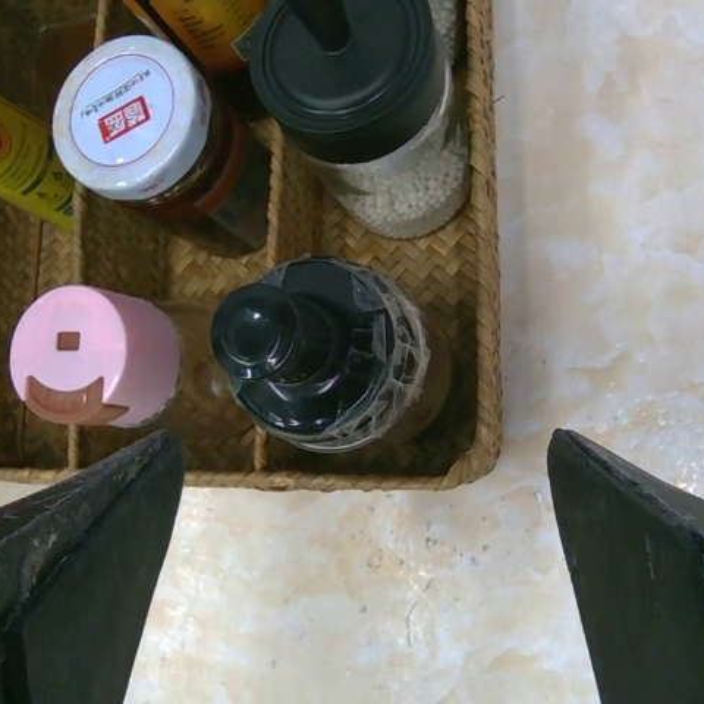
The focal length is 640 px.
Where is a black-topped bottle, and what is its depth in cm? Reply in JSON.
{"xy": [332, 355], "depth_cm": 17.9}
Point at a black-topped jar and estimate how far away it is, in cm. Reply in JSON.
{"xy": [352, 84], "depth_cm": 19.7}
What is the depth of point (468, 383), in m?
0.286
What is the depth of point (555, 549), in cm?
26.9
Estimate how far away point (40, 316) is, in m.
0.214
